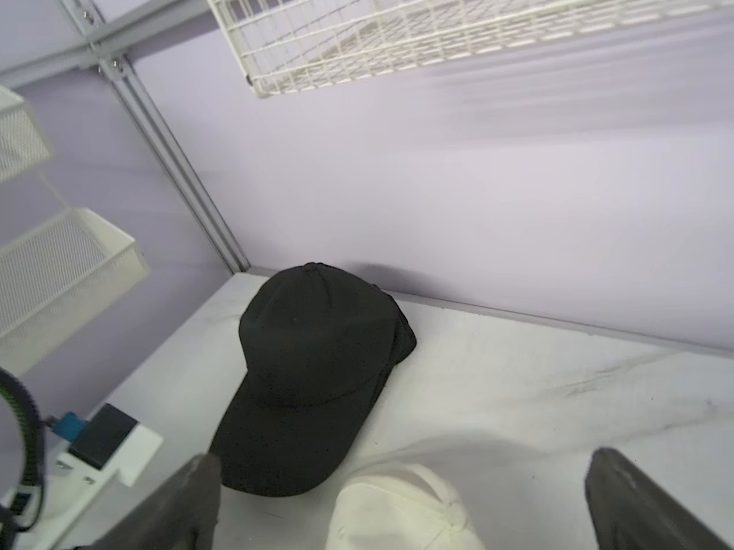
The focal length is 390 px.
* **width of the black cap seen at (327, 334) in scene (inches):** 6
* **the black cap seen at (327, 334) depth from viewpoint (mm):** 384
